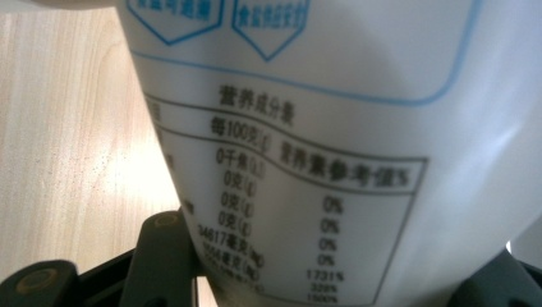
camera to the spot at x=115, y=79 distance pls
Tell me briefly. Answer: Approximately 0.192 meters.
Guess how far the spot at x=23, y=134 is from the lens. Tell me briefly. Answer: Depth: 0.128 meters.
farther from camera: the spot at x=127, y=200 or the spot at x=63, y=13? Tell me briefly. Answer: Looks like the spot at x=127, y=200.
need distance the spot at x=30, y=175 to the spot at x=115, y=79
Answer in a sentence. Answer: They're about 0.087 meters apart.
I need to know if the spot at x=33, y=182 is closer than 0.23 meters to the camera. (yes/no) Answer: Yes.
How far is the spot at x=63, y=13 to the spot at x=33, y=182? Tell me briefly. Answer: Best guess: 0.091 meters.
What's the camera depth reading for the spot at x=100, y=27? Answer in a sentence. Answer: That's 0.176 meters.
